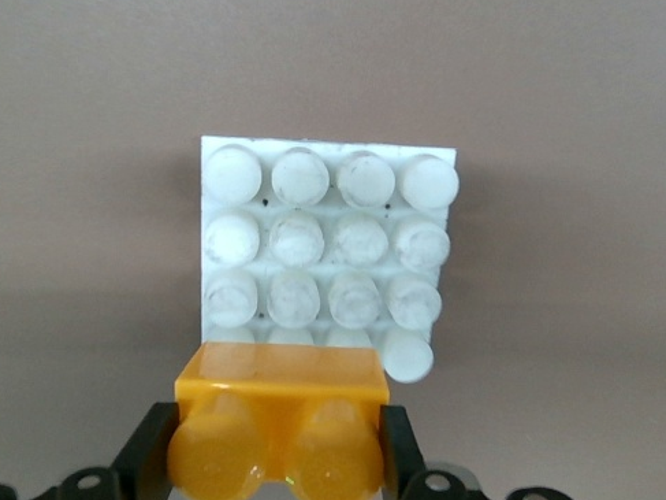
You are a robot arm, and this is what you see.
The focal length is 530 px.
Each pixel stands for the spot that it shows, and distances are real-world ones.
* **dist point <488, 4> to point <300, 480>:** 9 inches
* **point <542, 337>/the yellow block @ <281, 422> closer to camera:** the yellow block @ <281, 422>
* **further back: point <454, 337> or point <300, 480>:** point <454, 337>
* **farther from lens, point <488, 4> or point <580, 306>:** point <580, 306>
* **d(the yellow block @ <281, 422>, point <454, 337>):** 7 inches
